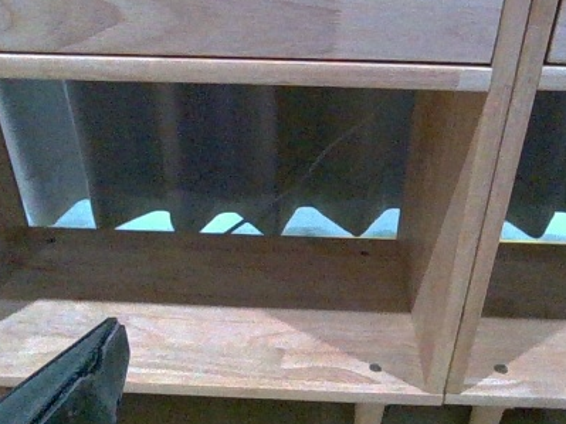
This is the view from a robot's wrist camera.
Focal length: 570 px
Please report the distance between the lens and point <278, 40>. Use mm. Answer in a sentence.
The distance from the camera to point <278, 40> is 396 millimetres.
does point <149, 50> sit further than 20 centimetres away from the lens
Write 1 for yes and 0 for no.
1
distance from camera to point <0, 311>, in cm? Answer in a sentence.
Point <0, 311> is at a depth of 68.8 centimetres.
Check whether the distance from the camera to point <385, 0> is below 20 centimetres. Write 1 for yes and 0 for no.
0
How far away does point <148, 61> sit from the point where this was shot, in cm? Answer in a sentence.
Point <148, 61> is at a depth of 40.9 centimetres.
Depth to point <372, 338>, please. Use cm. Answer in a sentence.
The camera is separated from point <372, 338> by 65.4 centimetres.
